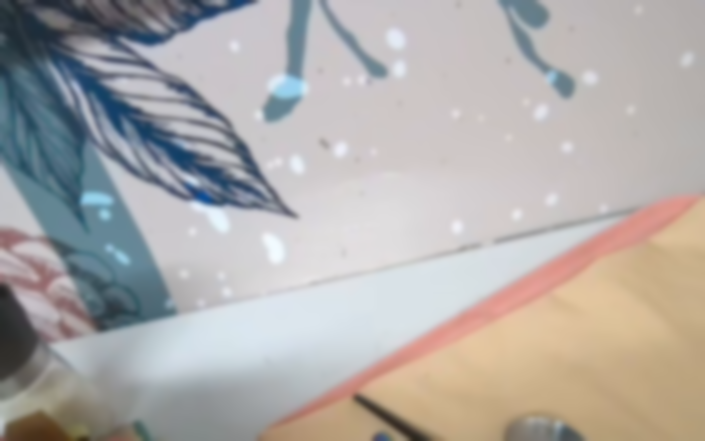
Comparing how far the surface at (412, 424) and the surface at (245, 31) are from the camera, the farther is the surface at (245, 31).
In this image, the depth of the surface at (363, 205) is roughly 51.4 cm.
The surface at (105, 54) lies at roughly 45.3 cm from the camera.
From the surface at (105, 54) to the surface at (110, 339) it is 22.9 cm.
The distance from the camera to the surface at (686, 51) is 46.3 cm.
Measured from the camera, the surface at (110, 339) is 51.7 cm away.
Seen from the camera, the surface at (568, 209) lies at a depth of 51.5 cm.
